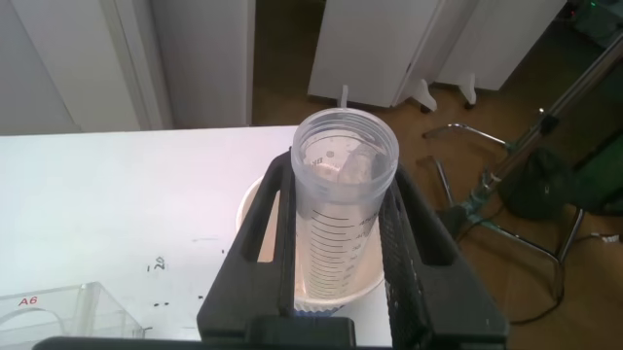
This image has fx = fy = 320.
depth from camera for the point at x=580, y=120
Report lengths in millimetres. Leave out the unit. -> 1807
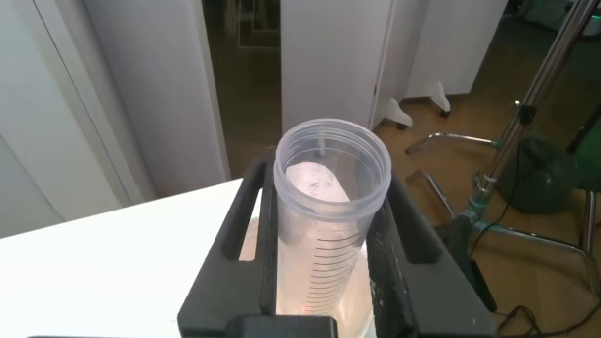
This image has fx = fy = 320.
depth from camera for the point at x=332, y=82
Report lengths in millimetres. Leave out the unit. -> 1302
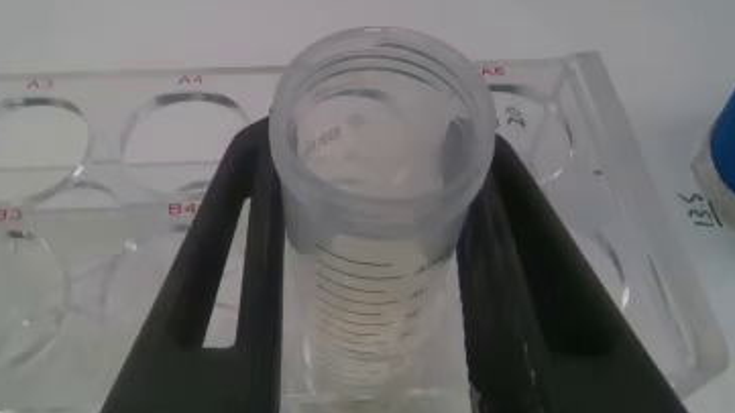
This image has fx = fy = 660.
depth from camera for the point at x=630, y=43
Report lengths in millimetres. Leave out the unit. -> 268
